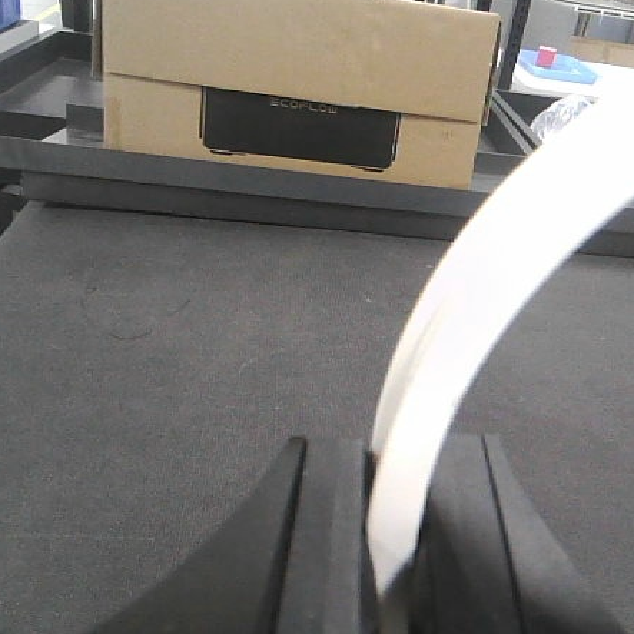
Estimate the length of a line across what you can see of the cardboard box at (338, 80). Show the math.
Actual size ≈ 45.5 cm
Endpoints: (102, 51), (487, 99)
Apparent size = √((487 − 102)² + (99 − 51)²) = 388 px
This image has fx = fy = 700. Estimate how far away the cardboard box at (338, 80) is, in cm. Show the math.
Distance from the camera = focal length × actual size / apparent size = 700 × 45.5 / 388 = 82.1 cm
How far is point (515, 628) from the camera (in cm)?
7.2
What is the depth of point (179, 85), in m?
0.831
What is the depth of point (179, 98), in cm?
83.7
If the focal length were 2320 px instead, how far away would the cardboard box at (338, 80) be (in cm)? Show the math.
Distance from the camera = focal length × actual size / apparent size = 2320 × 45.5 / 388 = 272.1 cm
